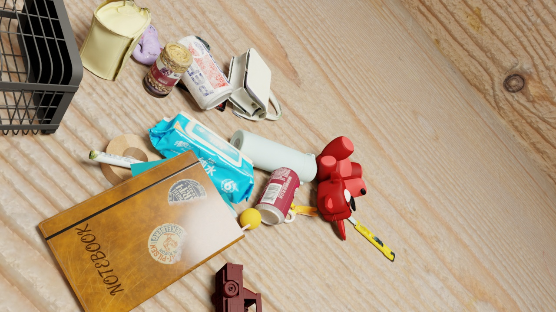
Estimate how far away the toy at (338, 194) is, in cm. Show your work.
Edge pixels: (341, 136), (344, 240)
Actual size across the view ≈ 24.1 cm
Size in the image = √((344 − 341)² + (240 − 136)²) = 104 px
Focal length ≈ 400 px
Depth = focal length × actual size ÷ size in the image = 400 × 24.1 ÷ 104 = 92.7 cm
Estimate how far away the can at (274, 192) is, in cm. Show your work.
Edge pixels: (288, 168), (266, 224)
Actual size across the view ≈ 12.1 cm
Size in the image = √((288 − 266)² + (224 − 168)²) = 60 px
Depth = focal length × actual size ÷ size in the image = 400 × 12.1 ÷ 60 = 80.7 cm
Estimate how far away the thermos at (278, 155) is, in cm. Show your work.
Edge pixels: (229, 141), (317, 172)
Actual size across the view ≈ 20.0 cm
Size in the image = √((317 − 229)² + (172 − 141)²) = 93 px
Depth = focal length × actual size ÷ size in the image = 400 × 20.0 ÷ 93 = 86.0 cm
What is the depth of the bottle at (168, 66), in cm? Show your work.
Edge pixels: (184, 45), (148, 93)
Actual size across the view ≈ 11.3 cm
Size in the image = √((184 − 148)² + (93 − 45)²) = 60 px
Depth = focal length × actual size ÷ size in the image = 400 × 11.3 ÷ 60 = 75.3 cm
